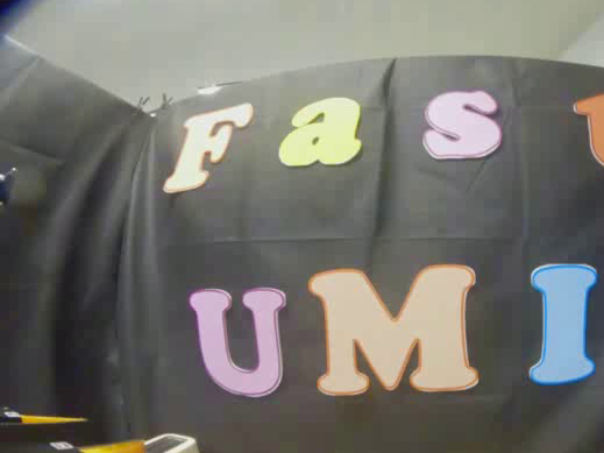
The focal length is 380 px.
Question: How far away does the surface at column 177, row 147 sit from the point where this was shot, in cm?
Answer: ~91.7 centimeters

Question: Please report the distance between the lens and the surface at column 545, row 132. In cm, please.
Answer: ~80.4 centimeters

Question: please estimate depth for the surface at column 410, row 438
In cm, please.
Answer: ~68.7 centimeters

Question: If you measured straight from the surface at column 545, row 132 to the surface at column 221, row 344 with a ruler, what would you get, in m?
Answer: ~0.991 meters

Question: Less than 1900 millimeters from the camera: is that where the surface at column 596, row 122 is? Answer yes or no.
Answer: yes

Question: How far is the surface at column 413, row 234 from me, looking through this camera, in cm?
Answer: ~82.5 centimeters

